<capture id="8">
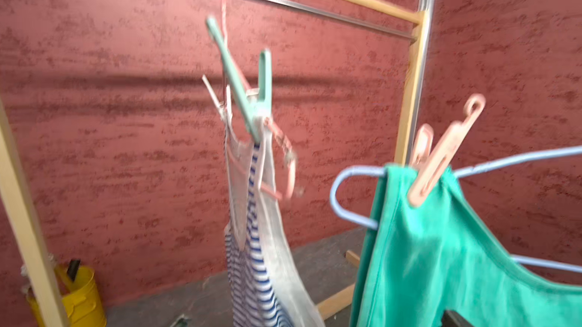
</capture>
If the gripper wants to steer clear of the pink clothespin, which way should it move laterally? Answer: Left
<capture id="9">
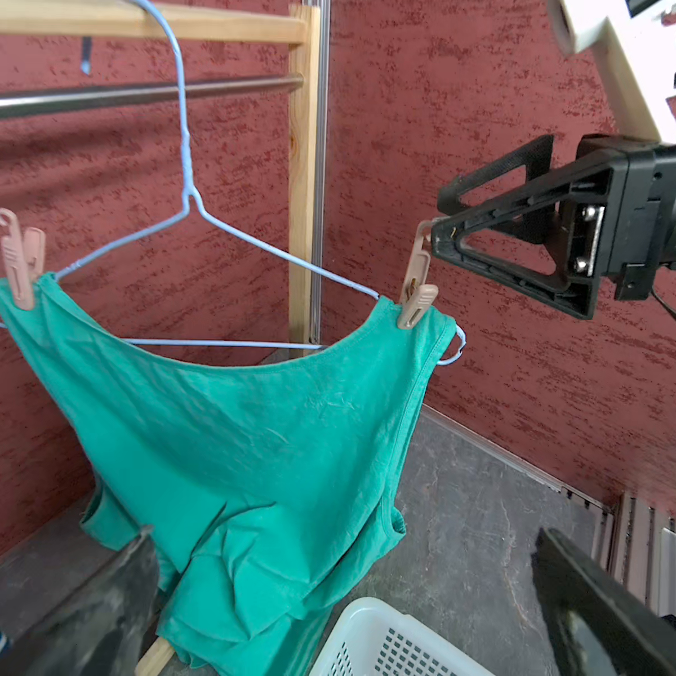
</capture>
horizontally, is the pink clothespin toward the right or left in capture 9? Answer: Left
